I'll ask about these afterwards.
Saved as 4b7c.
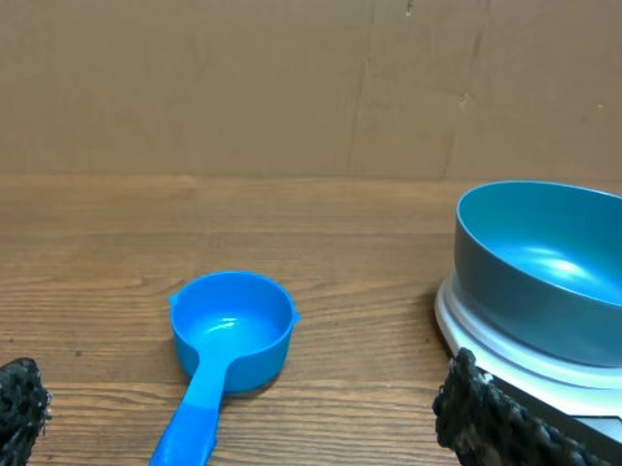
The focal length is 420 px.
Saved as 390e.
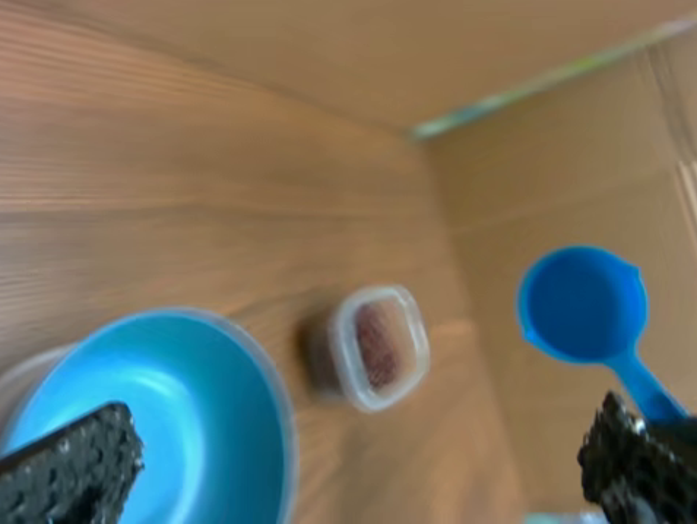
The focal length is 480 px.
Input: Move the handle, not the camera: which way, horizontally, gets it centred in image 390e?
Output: left
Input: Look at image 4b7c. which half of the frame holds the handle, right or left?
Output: left
